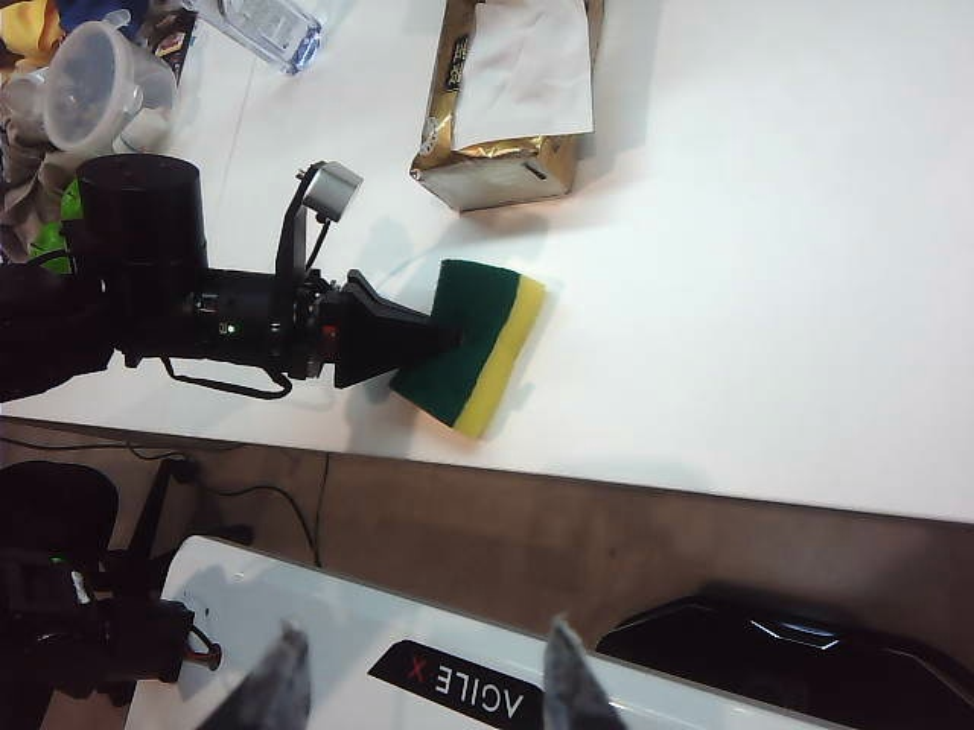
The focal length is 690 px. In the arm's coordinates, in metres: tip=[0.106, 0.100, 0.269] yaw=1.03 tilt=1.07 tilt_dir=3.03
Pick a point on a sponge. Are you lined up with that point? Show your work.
Sponge: at (492, 303)
Spot straight below the gripper: (860, 642)
Offset right in the picture ≈ -0.166 m
Offset up in the picture ≈ 0.186 m
Picture right, in the arm's axes = (cos(yaw), sin(yaw)) = (cos(1.03), sin(1.03)) = (0.515, 0.857)
Picture up, in the arm's axes = (-sin(yaw), cos(yaw)) = (-0.857, 0.515)
Move = offset right × picture right + offset up × picture up = -0.166 × (0.515, 0.857) + 0.186 × (-0.857, 0.515) = (-0.245, -0.046) m
New position = tip + move = (0.106, 0.100) + (-0.245, -0.046) = (-0.139, 0.054) m
Distance to move = √((-0.245)² + (-0.046)²) = 0.249 m
Lined up (within 0.02 m)? 0.249 ≥ 0.02, so no
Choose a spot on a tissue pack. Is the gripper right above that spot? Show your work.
Tissue pack: at (495, 174)
Spot straight below the gripper: (860, 642)
Offset right in the picture ≈ -0.154 m
Offset up in the picture ≈ 0.266 m
Picture right, in the arm's axes = (cos(yaw), sin(yaw)) = (cos(1.03), sin(1.03)) = (0.515, 0.857)
Picture up, in the arm's axes = (-sin(yaw), cos(yaw)) = (-0.857, 0.515)
Move = offset right × picture right + offset up × picture up = -0.154 × (0.515, 0.857) + 0.266 × (-0.857, 0.515) = (-0.307, 0.005) m
New position = tip + move = (0.106, 0.100) + (-0.307, 0.005) = (-0.201, 0.105) m
Distance to move = √((-0.307)² + 0.005²) = 0.307 m
Lined up (within 0.02 m)? 0.307 ≥ 0.02, so no
